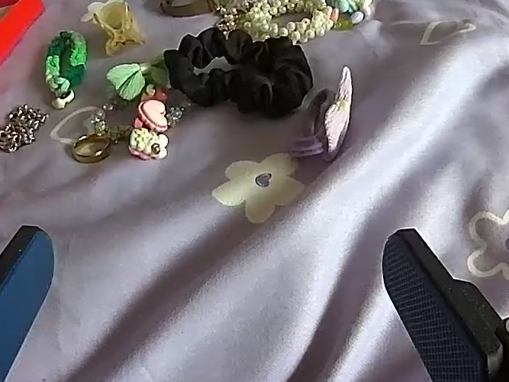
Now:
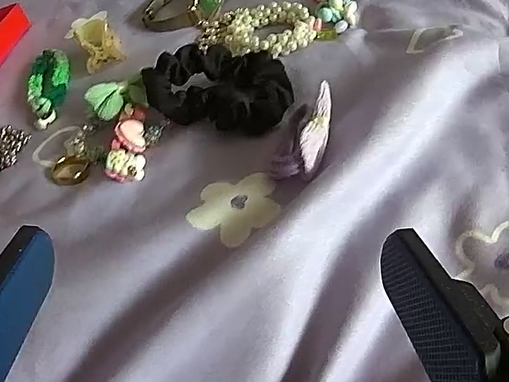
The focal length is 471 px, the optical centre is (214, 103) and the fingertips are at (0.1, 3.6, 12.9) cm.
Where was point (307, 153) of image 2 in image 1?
[331, 133]
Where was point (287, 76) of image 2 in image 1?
[306, 62]
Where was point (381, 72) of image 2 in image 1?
[396, 62]
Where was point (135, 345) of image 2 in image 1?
[159, 319]
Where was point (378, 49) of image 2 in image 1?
[393, 40]
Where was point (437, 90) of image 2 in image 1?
[451, 80]
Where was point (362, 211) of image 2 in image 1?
[381, 190]
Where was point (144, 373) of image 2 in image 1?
[168, 346]
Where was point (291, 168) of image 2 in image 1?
[315, 148]
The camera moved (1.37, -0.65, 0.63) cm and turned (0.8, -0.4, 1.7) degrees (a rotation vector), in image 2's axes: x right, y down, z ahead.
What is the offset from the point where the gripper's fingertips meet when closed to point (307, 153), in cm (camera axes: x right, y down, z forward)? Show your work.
Match in image 1: (331, 133)
Lens distortion: small
Corrected for the turn = (331, 133) rotated by (-0.8, 0.4, -1.7) degrees = (336, 136)
Parallax in x = 336 - 307 = 29 px
Pixels from centre = 336 - 214 = 122 px
Depth = (focal length * move right - pixels from centre * move ahead) / parallax = (471 * 1.37 - 122 * 0.63) / 29 = (645.27 - 76.86) / 29 = 568.41 / 29 = 19.6 cm
Right of the camera = (x - centre x) * depth / focal length = (307 - 214) * 19.6 / 471 = 3.9 cm
Down from the camera = (y - centre y) * depth / focal length = (153 - 103) * 19.6 / 471 = 2.1 cm
From the fingertips = (right, down, depth) - fingertips = (3.9, 2.1, 19.6) - (0.1, 3.6, 12.9) = (3.8, -1.5, 6.7) cm
If I closed now, would that point be between the fingertips? no
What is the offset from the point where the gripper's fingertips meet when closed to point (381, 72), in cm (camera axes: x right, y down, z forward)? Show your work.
Match in image 1: (396, 62)
Lens distortion: too large to triangulate
Estimated depth ≈ 25.8 cm
Right of the camera ≈ 9.6 cm
Down from the camera ≈ -1.8 cm
From the fingertips = (right, down, depth) - fingertips = (9.6, -1.8, 25.8) - (0.1, 3.6, 12.9) = (9.5, -5.4, 12.9) cm
If I closed now, would that point be between the fingertips? no
